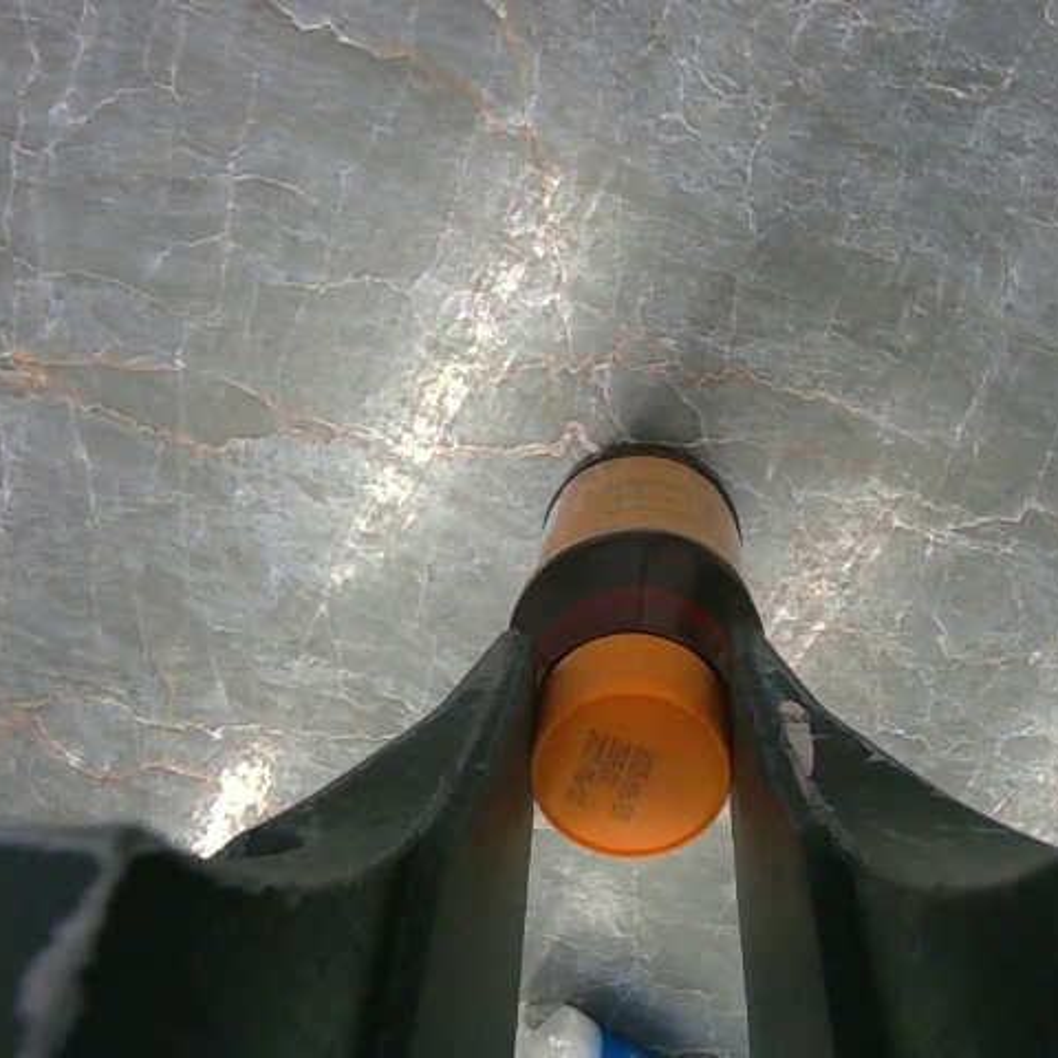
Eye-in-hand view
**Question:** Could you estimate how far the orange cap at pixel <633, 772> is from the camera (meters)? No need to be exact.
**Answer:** Maybe 0.13 m.

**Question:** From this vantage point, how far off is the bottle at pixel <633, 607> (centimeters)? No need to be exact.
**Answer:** Estimated at 15 cm.

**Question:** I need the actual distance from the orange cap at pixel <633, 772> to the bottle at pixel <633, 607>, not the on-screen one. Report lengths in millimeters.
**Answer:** approx 33 mm

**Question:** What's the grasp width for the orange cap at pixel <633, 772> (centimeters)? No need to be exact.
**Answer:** I'd put it at 2 cm.

